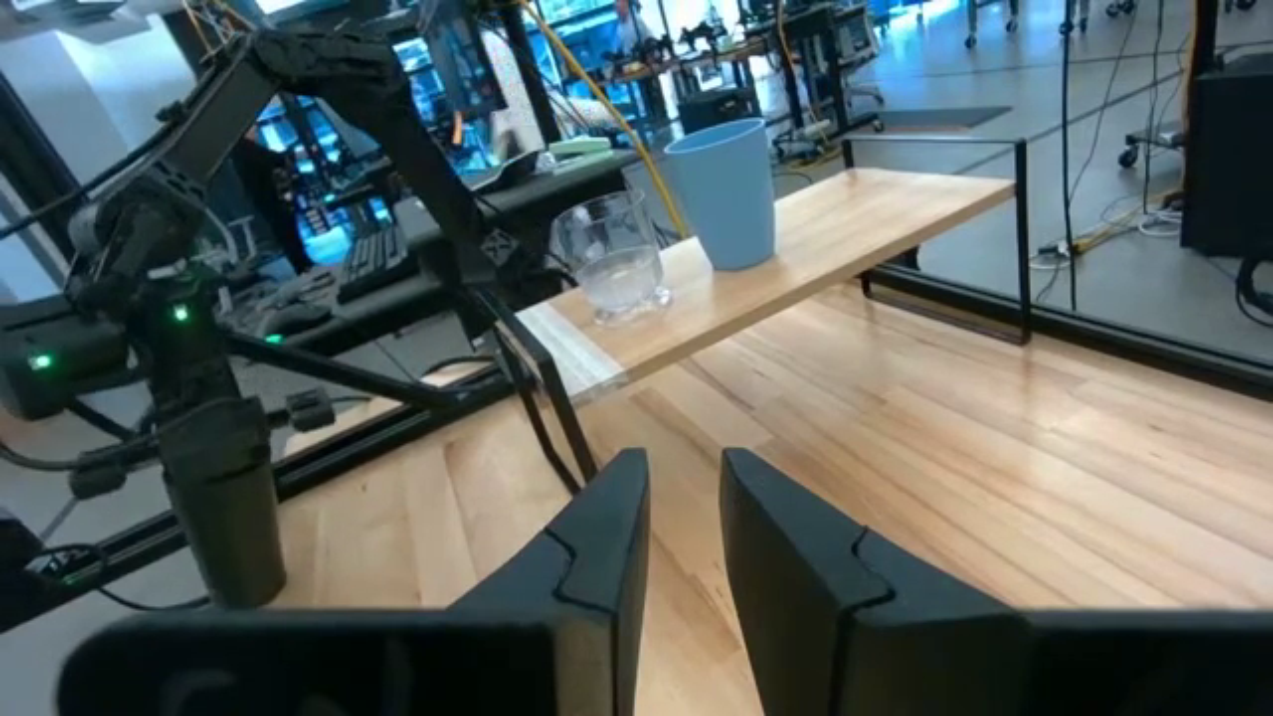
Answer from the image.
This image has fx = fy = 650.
- More than 17 centimetres wide: is that true of the bright-blue cup located at (721,189)? (Y/N)
- N.
- Estimate the distance between the camera and the bright-blue cup located at (721,189).
- About 48.7 centimetres.
- What is the longest measurement of the bright-blue cup located at (721,189)?
- 11.3 centimetres, roughly.
